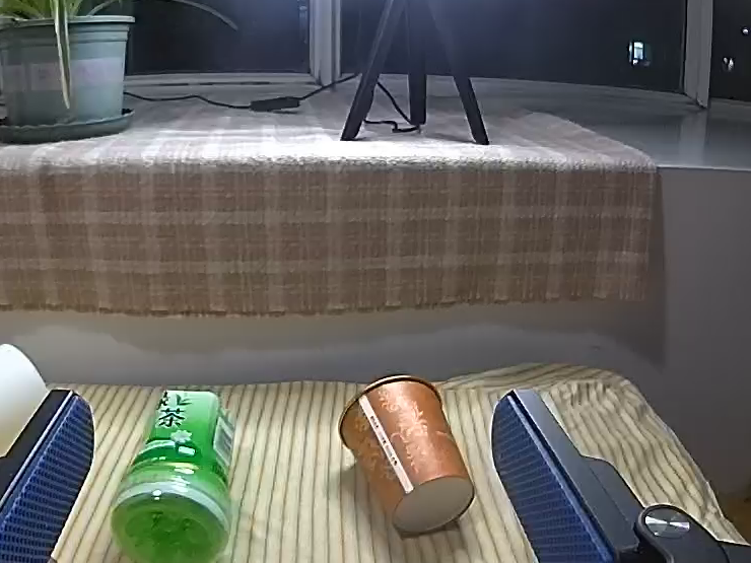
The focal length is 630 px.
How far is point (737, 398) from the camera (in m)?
0.575
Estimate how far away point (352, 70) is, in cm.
119.0
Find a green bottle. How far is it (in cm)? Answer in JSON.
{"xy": [173, 502], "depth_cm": 28.9}
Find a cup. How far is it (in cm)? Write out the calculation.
Position in the image: (398, 433)
Edge pixels: (363, 471), (453, 438)
Apparent span = √((453 - 363)² + (471 - 438)²) = 96 px
Physical span ≈ 5.6 cm
Depth = focal length × physical span / apparent span = 630 × 5.6 / 96 = 36.8 cm
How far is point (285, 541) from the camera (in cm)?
33.3
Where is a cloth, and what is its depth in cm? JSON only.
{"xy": [190, 213], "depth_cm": 47.7}
